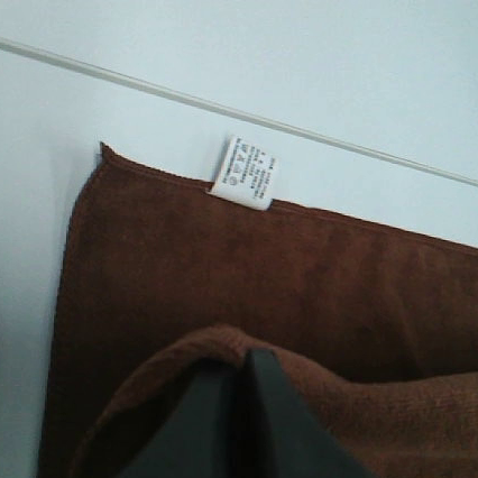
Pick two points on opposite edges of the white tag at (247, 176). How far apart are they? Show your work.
True size: about 2.5 cm
Opposite edges: (238, 203), (258, 147)
Apparent size = sqrt((258 - 238)^2 + (203 - 147)^2) = 59 px
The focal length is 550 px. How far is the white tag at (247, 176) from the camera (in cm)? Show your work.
Distance from the camera = focal length * true size / apparent size = 550 * 2.5 / 59 = 23.3 cm
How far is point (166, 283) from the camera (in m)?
0.203
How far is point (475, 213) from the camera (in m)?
0.317
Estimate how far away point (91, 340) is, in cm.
18.5
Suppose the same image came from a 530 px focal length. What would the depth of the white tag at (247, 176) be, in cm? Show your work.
Distance from the camera = focal length * true size / apparent size = 530 * 2.5 / 59 = 22.5 cm
